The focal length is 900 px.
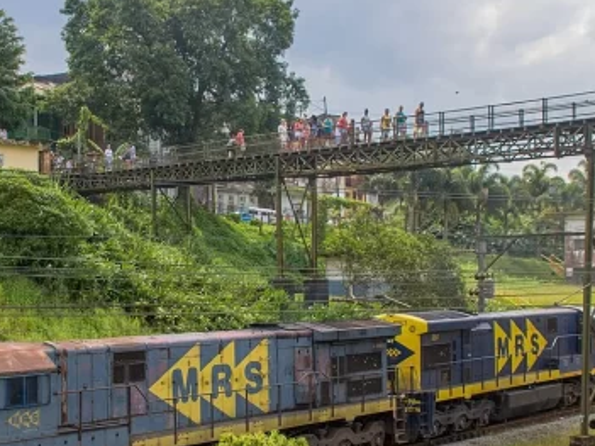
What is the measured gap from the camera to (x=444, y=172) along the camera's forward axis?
6340 centimetres

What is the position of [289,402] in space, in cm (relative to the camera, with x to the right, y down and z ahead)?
(-18, 375, 1869)

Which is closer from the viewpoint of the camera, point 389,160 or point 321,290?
point 389,160

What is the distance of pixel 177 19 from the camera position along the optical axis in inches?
1931

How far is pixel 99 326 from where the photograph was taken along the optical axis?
26611 mm

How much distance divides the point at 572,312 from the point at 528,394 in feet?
11.8

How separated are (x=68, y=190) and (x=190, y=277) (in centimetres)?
821

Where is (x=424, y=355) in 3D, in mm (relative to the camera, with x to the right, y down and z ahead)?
(3084, 3224, 22074)

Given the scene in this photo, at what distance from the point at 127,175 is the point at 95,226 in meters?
4.66

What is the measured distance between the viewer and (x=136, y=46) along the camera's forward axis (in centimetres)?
4825

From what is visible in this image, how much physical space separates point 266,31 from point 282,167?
24159 millimetres

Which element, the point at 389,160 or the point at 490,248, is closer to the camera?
the point at 389,160

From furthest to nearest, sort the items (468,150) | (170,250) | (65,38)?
(65,38) > (170,250) > (468,150)

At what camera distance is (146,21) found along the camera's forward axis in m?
48.4

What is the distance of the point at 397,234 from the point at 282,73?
16.9 m

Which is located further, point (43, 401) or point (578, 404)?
point (578, 404)

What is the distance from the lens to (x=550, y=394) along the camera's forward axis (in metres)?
26.7

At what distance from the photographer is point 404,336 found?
2192 cm

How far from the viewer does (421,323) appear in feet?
71.8

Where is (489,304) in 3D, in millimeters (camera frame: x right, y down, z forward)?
(8038, 3443, 38495)

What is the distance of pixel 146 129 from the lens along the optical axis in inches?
1970

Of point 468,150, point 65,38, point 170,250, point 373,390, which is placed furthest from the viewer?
point 65,38

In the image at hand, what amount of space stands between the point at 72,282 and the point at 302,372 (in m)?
11.7
